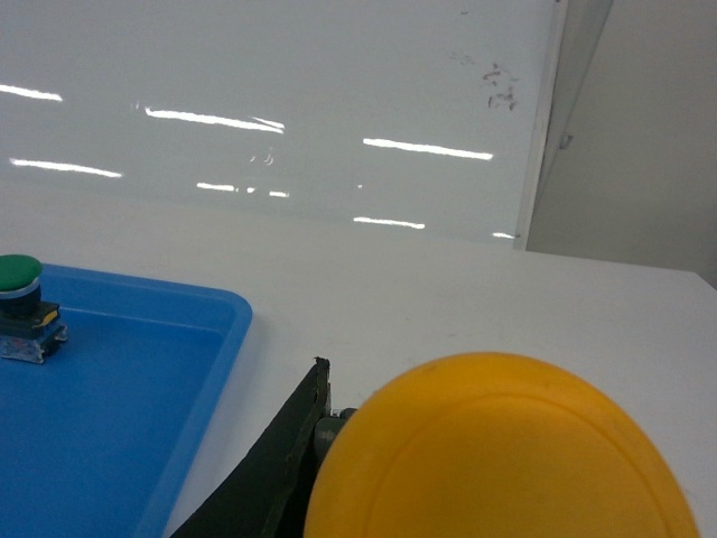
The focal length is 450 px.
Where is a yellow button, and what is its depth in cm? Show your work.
Position in the image: (503, 453)
Edge pixels: (332, 444), (652, 444)
Size in pixels = 652 - 332 = 320 px
True size ≈ 4.9 cm
Distance from the camera = focal length · true size / size in pixels = 450 · 4.9 / 320 = 6.9 cm
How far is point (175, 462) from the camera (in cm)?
26.0
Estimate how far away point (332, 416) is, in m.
0.089
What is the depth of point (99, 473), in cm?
27.6
